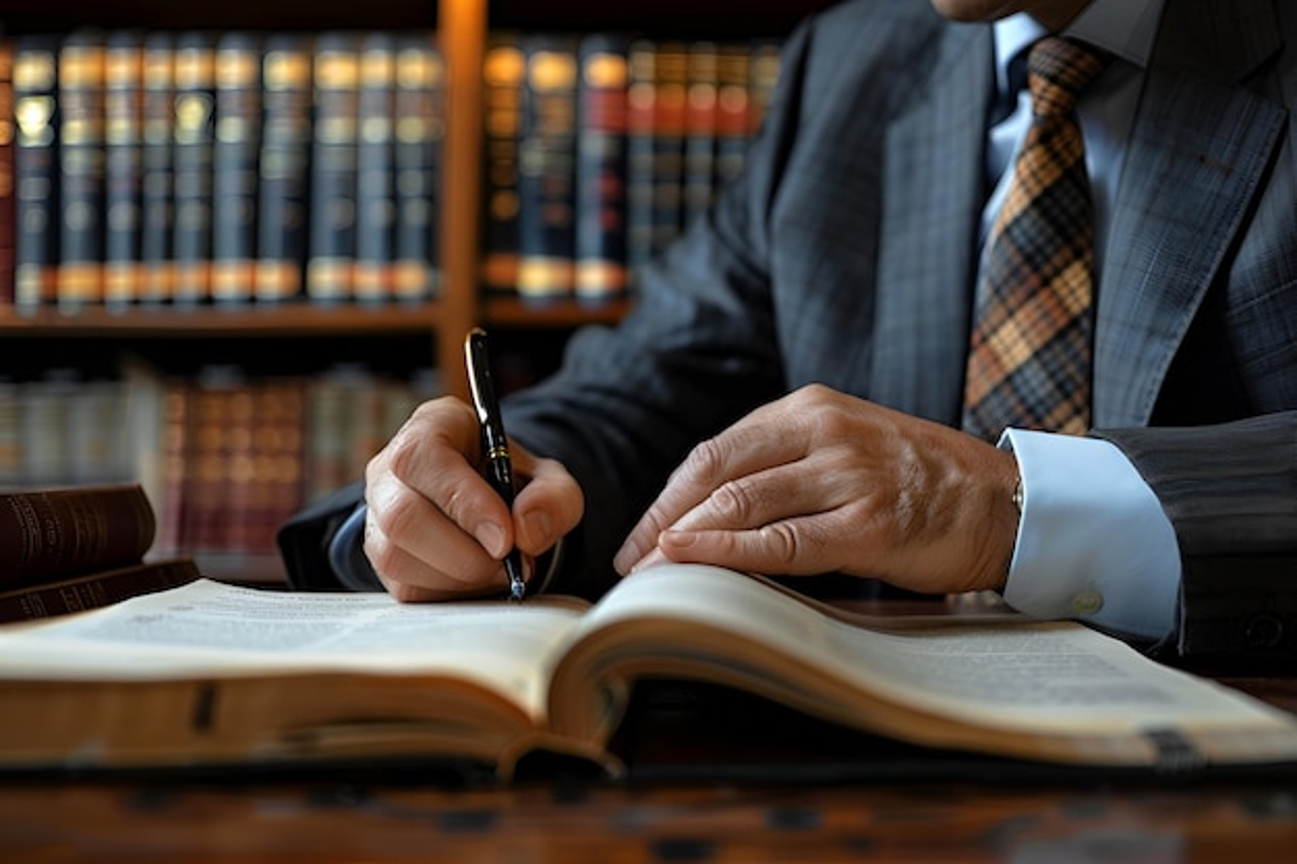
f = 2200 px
[request] Could you tell me the width of the dark green book at 36,170?
[reply] 0.04 m.
[request] Can you estimate how wide the pen at 494,440 actually is?
[reply] 0.01 m.
[request] Tell me how long the closed book at 81,170 is, end to end.
[reply] 0.23 m.
[request] How far away does the dark green book at 36,170 sit from the point where this was shot?
[reply] 1.86 m.
